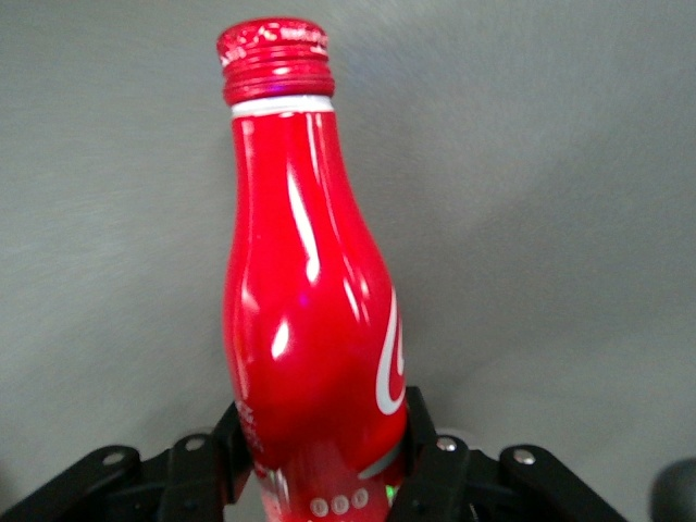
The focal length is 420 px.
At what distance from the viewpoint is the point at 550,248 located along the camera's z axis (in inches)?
6.52

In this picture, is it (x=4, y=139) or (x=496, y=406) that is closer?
(x=4, y=139)

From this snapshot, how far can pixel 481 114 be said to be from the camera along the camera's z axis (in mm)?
153

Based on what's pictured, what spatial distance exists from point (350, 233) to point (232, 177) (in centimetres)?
6.7

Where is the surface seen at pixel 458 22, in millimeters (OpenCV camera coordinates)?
(37, -84, 146)

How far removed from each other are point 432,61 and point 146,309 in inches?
5.48

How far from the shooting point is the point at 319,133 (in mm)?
101

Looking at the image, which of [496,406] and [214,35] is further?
[496,406]

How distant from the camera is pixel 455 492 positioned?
0.277ft

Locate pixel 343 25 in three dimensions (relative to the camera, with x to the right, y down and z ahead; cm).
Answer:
(-0.3, -8.1, 14.3)

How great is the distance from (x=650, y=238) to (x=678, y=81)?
0.197 ft

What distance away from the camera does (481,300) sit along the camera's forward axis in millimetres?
167

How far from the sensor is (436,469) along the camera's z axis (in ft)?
0.310

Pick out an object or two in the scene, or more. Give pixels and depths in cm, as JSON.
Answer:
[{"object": "bottle", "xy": [310, 317], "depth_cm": 10.0}]

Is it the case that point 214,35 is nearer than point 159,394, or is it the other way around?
point 214,35

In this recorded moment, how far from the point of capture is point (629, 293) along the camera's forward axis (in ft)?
0.565

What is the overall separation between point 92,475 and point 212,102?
0.117m

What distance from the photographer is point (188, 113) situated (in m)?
0.145
